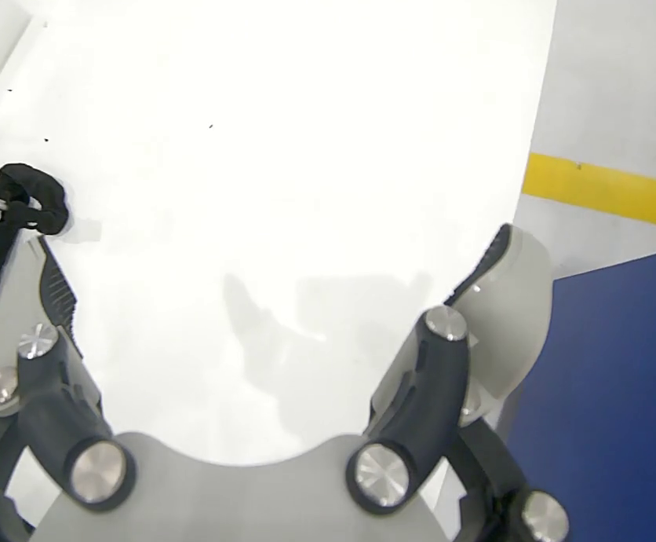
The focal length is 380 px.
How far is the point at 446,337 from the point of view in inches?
3.17

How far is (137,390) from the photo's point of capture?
0.891 ft

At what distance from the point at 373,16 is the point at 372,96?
0.08 meters

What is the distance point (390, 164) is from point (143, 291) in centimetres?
21.3

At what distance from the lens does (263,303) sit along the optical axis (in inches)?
10.75

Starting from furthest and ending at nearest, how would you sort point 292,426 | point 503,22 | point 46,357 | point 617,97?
point 617,97 → point 503,22 → point 292,426 → point 46,357

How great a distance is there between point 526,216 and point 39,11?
914 mm

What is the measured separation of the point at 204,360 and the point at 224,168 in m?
0.15

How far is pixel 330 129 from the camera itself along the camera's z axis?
0.29 metres

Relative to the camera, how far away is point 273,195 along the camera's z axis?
0.28m

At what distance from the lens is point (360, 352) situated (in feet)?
0.87

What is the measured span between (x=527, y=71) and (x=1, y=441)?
350 millimetres

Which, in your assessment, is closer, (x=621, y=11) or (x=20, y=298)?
(x=20, y=298)

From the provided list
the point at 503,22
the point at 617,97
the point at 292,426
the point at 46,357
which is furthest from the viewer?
the point at 617,97

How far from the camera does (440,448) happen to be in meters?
0.07

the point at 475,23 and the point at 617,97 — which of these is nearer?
the point at 475,23

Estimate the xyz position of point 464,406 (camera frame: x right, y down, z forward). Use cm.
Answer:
(2.4, 2.5, 7.7)

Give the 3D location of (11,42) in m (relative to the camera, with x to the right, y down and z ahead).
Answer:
(-0.343, -0.246, 0.320)

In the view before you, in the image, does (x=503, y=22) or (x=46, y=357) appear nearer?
(x=46, y=357)

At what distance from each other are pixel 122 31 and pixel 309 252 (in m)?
0.29

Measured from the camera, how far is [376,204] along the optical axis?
27.7 centimetres

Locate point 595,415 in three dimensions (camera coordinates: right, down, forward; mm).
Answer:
(320, 174, 523)

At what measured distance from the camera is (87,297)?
28.3 centimetres
